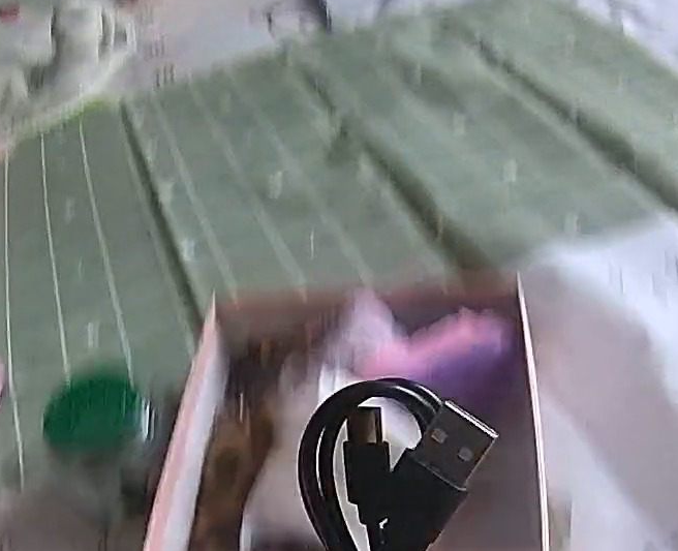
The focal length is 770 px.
**Tell me by how much the spot at pixel <571, 64> is farther from the camera than the spot at pixel <474, 158>.**
approx. 0.121 m

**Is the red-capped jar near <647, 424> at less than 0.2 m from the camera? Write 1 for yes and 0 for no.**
not found

**Point to a green round lid, then give the depth in m.**
<89, 411>, 0.442 m

**Measure the spot at pixel <270, 445> to the spot at pixel <538, 129>, straight line.**
approx. 0.427 m

**What's the z-distance of the open pinkish cardboard box near <192, 468> from the camera?**
approx. 0.432 m

